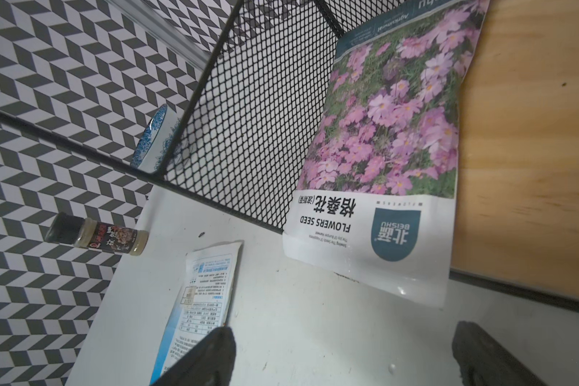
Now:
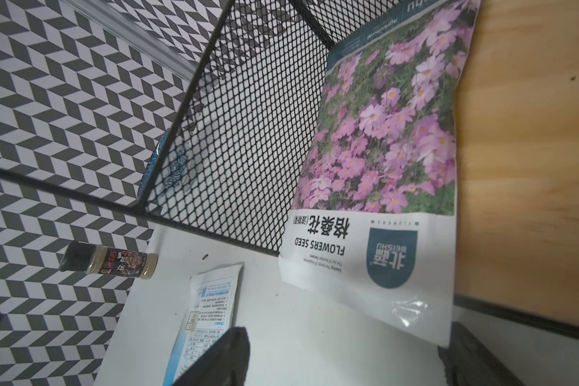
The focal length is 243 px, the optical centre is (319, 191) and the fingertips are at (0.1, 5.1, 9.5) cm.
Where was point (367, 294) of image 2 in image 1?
[370, 267]
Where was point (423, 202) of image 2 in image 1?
[427, 185]
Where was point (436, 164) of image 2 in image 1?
[440, 152]
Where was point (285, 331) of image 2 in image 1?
[285, 304]
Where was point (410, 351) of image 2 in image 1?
[407, 320]
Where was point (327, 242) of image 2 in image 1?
[333, 220]
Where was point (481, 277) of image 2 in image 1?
[474, 253]
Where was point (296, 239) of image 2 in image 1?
[301, 217]
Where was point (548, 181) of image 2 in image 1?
[536, 172]
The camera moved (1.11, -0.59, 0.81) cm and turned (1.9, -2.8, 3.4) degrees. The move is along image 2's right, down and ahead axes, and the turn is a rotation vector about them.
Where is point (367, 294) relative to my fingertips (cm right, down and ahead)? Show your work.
In image 1: (370, 267)
Lens distortion: small
Without the rotation = (370, 267) rotated by (-1.9, 2.8, -3.4) degrees = (388, 273)
Shift in x = 388 − 367 = 21 px
Pixels from centre = 388 − 319 = 69 px
Depth = (focal length × move right − pixels from centre × move ahead) / shift = (243 × 1.11 − 69 × 0.81) / 21 = (269.73 − 55.89) / 21 = 213.84 / 21 = 10.2 cm
Right of the camera ≈ 2.0 cm
Down from the camera ≈ 4.0 cm
From the fingertips = (right, down, depth) − fingertips = (2.0, 4.0, 10.2) − (0.1, 5.1, 9.5) = (1.9, -1.1, 0.7) cm
Is that point where the fingertips would close? maybe
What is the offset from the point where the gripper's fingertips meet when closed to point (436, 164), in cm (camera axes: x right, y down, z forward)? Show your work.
In image 1: (440, 152)
Lens distortion: small
Without the rotation = (440, 152) rotated by (-1.9, 2.8, -3.4) degrees = (452, 152)
Shift in x = 452 − 436 = 16 px
Pixels from centre = 452 − 319 = 133 px
Depth = (focal length × move right − pixels from centre × move ahead) / shift = (243 × 1.11 − 133 × 0.81) / 16 = (269.73 − 107.73) / 16 = 162 / 16 = 10.1 cm
Right of the camera = (x − centre x) × depth / focal length = (436 − 319) × 10.1 / 243 = 4.9 cm
Down from the camera = (y − centre y) × depth / focal length = (164 − 191) × 10.1 / 243 = -1.1 cm
From the fingertips = (right, down, depth) − fingertips = (4.9, -1.1, 10.1) − (0.1, 5.1, 9.5) = (4.8, -6.2, 0.6) cm
Is that point where the fingertips would close? no
